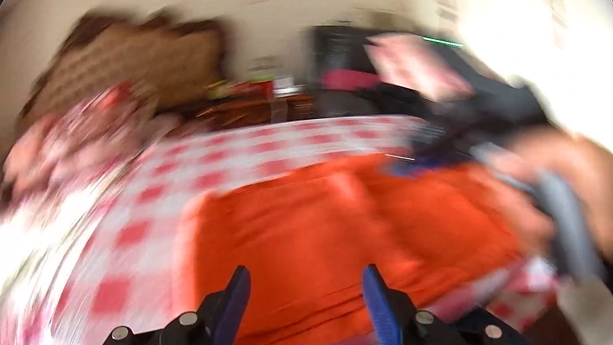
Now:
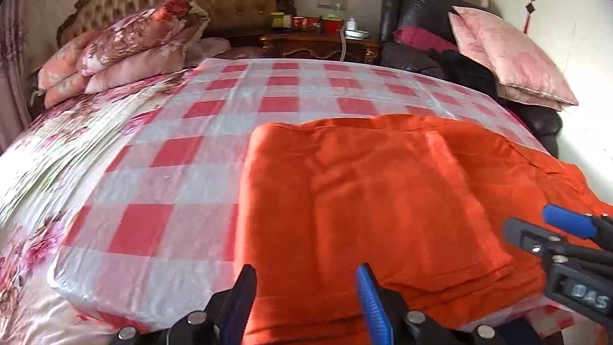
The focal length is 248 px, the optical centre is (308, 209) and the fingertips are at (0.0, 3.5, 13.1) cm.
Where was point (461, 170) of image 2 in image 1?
[368, 199]
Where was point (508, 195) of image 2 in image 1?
[420, 209]
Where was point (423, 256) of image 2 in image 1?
[338, 279]
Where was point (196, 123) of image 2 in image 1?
[147, 207]
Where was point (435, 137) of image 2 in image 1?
[337, 178]
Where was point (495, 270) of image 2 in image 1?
[403, 278]
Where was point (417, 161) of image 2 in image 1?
[322, 203]
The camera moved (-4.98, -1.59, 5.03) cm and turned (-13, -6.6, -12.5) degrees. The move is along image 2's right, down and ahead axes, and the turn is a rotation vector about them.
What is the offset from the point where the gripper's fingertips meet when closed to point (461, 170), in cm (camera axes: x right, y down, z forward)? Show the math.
Match in image 1: (368, 199)
Lens distortion: too large to triangulate
Depth ≈ 22.0 cm
Right of the camera ≈ 16.0 cm
Down from the camera ≈ -4.1 cm
From the fingertips = (right, down, depth) − fingertips = (16.0, -4.1, 22.0) − (0.0, 3.5, 13.1) = (16.0, -7.6, 8.9) cm
If I closed now, would that point be between the fingertips? no
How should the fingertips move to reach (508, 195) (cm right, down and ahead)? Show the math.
Match in image 1: (420, 209)
Lens distortion: too large to triangulate
Depth ≈ 21.3 cm
Right of the camera ≈ 22.8 cm
Down from the camera ≈ -1.5 cm
From the fingertips = (right, down, depth) − fingertips = (22.8, -1.5, 21.3) − (0.0, 3.5, 13.1) = (22.8, -5.0, 8.2) cm
If I closed now, would that point be between the fingertips? no
